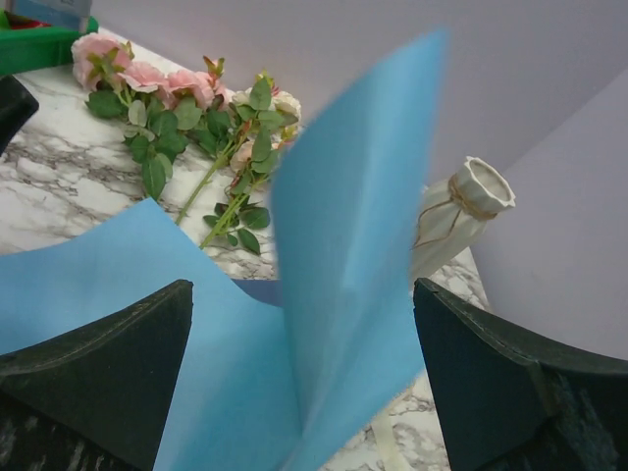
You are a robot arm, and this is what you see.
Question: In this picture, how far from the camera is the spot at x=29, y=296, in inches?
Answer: Depth: 13.4 in.

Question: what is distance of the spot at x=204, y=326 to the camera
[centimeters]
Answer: 39.8 cm from the camera.

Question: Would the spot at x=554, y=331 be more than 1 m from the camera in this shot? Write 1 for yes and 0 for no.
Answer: 0

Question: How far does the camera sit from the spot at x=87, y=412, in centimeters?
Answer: About 8.1 cm.

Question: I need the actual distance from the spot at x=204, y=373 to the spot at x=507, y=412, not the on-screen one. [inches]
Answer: That's roughly 13.4 in.

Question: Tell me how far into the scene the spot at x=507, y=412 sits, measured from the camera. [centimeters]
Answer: About 7.5 cm from the camera.

